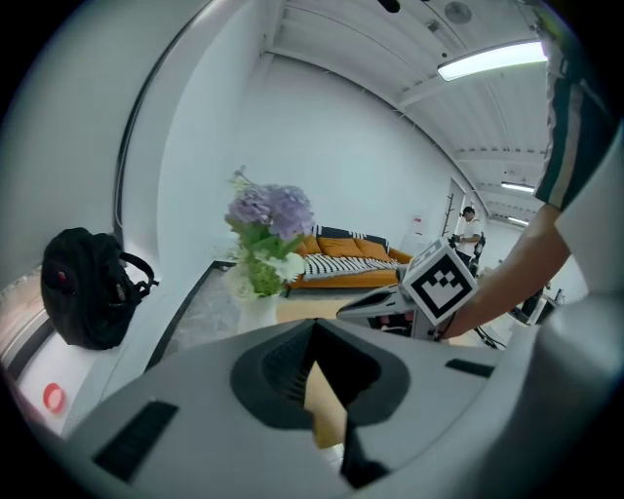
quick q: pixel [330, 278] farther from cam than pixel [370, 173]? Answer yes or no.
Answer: no
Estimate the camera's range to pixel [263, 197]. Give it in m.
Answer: Estimated at 0.15 m.
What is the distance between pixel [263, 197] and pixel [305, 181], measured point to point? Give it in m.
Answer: Estimated: 1.61 m.
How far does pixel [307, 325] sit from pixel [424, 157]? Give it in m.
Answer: That's roughly 3.18 m.
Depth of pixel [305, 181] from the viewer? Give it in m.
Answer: 1.60 m.
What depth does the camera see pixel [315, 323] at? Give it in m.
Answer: Looks like 0.10 m.
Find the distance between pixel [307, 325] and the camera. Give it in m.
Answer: It's roughly 0.09 m from the lens.
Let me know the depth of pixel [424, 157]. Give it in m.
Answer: Depth: 1.96 m.
